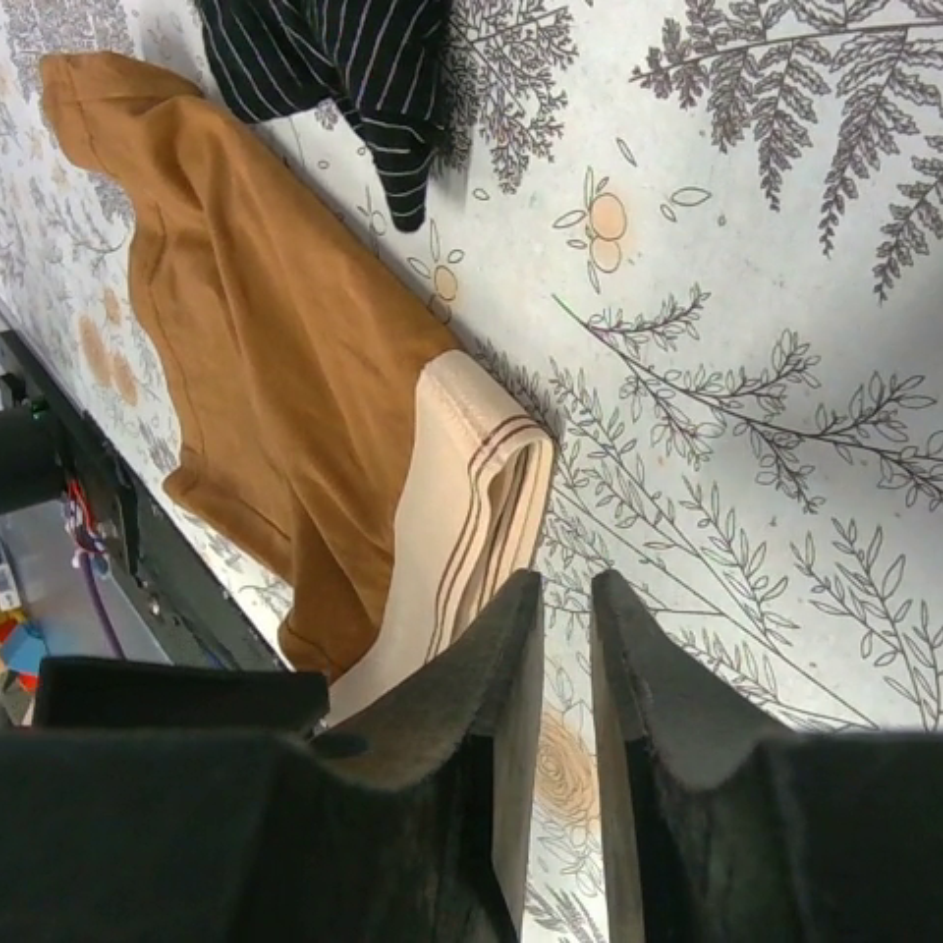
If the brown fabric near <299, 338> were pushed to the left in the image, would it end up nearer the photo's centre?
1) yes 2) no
2
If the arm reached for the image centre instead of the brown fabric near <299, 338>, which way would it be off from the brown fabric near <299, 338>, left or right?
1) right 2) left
1
